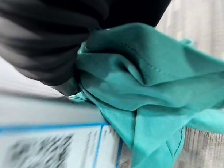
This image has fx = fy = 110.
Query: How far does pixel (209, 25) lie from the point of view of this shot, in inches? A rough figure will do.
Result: 23 inches
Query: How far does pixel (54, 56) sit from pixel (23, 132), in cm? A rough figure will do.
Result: 5 centimeters
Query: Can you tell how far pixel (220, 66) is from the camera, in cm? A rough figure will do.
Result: 7 centimeters
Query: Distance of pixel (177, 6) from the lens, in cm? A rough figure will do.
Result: 70 centimeters
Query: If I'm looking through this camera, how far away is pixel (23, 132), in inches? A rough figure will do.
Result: 3 inches
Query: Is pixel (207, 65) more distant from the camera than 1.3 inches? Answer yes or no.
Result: yes
